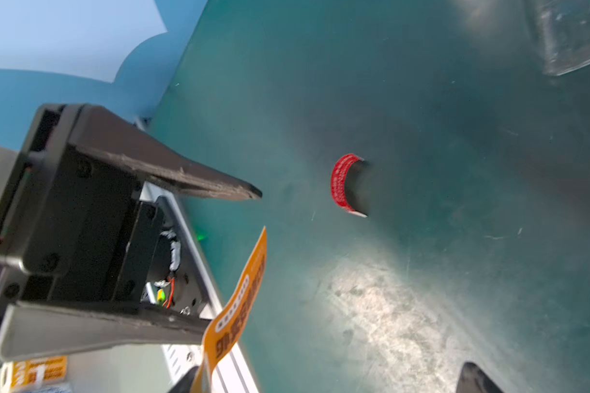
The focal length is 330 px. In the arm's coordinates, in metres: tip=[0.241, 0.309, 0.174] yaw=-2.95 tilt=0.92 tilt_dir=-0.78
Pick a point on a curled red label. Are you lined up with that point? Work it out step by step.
Curled red label: pixel (345, 184)
Going straight down, the gripper lands at: (470, 333)
Error right in the picture ≈ -0.099 m
Error up in the picture ≈ 0.117 m
Picture right, in the arm's axes = (cos(yaw), sin(yaw)) = (cos(-2.95), sin(-2.95)) = (-0.982, -0.190)
Picture up, in the arm's axes = (-sin(yaw), cos(yaw)) = (0.190, -0.982)
Move = error right × picture right + error up × picture up = -0.099 × (-0.982, -0.190) + 0.117 × (0.190, -0.982) = (0.119, -0.096) m
Goal = tip + move = (0.241, 0.309) + (0.119, -0.096) = (0.360, 0.213) m
Distance to move = √(0.119² + (-0.096)²) = 0.153 m
Lined up (within 0.02 m)? 0.153 ≥ 0.02, so no
